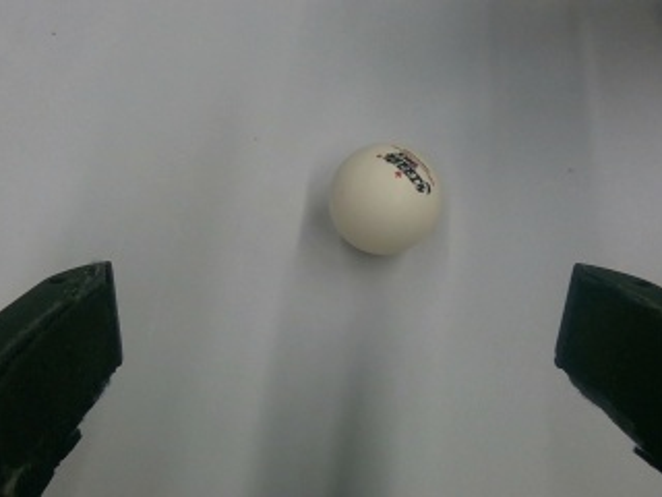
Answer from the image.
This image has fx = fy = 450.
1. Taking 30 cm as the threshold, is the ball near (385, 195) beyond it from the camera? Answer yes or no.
no
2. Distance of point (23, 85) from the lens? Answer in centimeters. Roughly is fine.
21
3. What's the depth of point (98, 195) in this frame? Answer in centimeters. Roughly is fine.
19
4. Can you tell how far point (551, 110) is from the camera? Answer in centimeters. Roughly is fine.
21
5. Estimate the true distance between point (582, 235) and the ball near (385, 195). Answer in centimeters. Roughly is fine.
9
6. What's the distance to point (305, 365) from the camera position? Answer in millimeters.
166
